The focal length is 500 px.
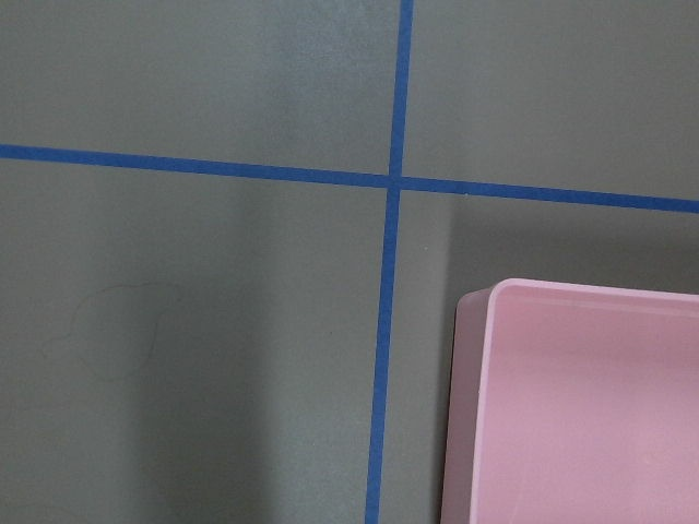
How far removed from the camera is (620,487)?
383 millimetres

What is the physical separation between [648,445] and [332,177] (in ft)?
1.043

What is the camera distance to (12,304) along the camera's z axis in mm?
369

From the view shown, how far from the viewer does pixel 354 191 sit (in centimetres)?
38.7

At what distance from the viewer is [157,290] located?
37.5cm

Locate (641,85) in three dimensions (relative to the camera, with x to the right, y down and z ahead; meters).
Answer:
(0.233, -0.140, 0.403)

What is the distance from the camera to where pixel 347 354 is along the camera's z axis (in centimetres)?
38.0

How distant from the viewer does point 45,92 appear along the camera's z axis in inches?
14.88

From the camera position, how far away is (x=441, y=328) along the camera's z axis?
1.263 feet

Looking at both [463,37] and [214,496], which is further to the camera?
[463,37]

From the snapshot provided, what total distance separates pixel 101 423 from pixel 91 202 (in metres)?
0.163

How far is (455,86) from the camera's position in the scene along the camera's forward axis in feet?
1.295

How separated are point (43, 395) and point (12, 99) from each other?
221 mm

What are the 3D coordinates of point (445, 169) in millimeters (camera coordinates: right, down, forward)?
(73, -70, 391)

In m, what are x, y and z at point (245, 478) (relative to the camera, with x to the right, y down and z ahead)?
(-0.078, 0.161, 0.372)

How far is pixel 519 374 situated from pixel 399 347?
9.4cm

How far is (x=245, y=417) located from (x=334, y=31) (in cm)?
30.2

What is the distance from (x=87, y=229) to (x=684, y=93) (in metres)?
0.478

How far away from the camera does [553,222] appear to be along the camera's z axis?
1.292 ft

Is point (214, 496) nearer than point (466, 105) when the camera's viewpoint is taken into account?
Yes

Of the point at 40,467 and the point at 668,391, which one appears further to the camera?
the point at 668,391
